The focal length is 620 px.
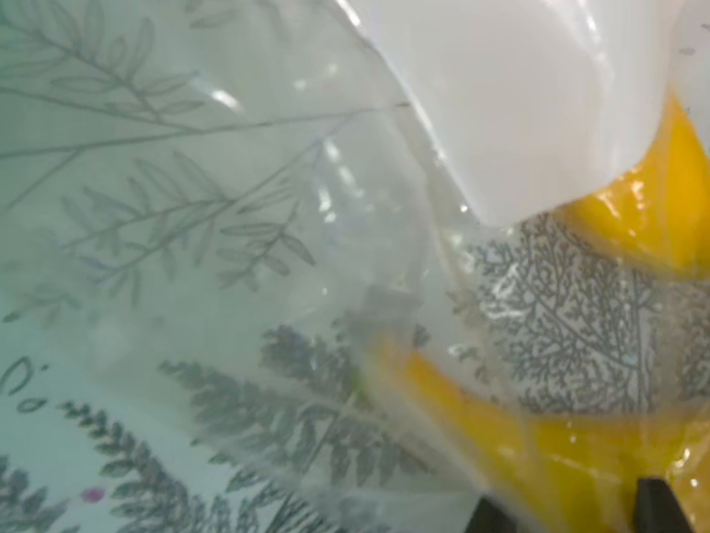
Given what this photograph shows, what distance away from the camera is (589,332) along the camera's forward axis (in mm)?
115

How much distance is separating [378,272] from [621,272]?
46mm

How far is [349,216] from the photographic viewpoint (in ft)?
0.376

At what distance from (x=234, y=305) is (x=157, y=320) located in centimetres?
1.1

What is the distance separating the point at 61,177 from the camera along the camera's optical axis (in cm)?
11.4

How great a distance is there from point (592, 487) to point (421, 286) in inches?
1.76

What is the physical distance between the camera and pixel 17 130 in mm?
114

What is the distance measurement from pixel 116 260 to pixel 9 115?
26 millimetres

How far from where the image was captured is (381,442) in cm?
11.5

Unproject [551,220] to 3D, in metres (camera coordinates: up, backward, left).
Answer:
(0.008, -0.115, -0.037)

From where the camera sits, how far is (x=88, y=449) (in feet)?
0.377

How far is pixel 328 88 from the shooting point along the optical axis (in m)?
0.114

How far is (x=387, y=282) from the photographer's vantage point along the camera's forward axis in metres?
0.115

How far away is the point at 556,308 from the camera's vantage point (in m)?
0.115

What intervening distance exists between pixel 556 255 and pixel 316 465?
0.171 ft

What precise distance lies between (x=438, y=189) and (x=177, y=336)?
0.151 ft

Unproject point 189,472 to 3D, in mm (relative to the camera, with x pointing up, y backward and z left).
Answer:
(-28, -115, 22)

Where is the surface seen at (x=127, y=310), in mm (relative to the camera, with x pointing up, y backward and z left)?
(-5, -115, 32)
